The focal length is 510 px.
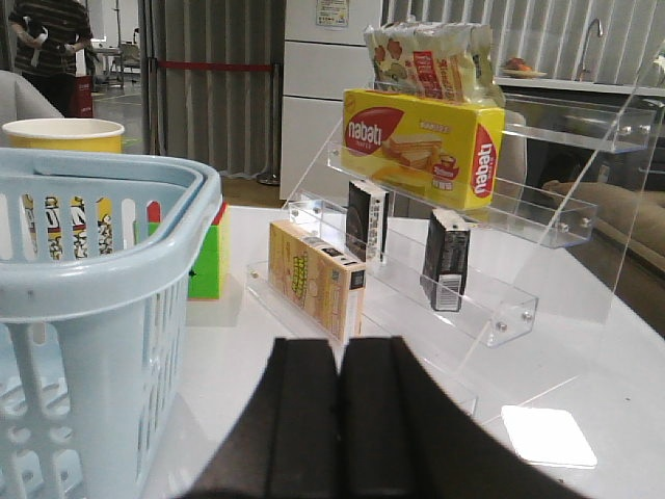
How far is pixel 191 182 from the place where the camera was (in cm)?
38.6

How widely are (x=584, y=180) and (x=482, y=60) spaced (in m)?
0.148

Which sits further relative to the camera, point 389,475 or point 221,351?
point 221,351

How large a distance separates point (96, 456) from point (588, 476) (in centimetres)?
32.9

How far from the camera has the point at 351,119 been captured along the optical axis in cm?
57.6

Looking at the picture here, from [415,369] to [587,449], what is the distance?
0.373m

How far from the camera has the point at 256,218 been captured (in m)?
0.858

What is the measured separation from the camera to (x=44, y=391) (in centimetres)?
26.2

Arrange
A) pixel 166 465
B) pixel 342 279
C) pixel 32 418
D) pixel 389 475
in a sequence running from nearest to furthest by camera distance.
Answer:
pixel 389 475, pixel 32 418, pixel 166 465, pixel 342 279

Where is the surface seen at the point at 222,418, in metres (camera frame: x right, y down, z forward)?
(-0.083, 0.141, 0.402)

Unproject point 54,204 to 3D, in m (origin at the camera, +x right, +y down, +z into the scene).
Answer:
(-0.213, -0.026, 0.400)

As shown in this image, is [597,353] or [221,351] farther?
[597,353]

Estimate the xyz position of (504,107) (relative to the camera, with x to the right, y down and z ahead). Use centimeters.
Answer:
(16.1, -11.9, 47.3)

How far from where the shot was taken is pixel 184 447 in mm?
371

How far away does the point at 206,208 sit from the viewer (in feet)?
1.012

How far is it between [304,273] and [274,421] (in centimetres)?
45.1

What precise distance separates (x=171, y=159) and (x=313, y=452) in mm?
362

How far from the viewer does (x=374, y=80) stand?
579mm

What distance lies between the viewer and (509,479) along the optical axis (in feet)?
0.230

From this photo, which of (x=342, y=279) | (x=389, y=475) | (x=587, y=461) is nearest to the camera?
(x=389, y=475)

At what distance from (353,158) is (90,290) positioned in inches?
16.29

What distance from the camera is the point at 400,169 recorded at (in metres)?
0.523
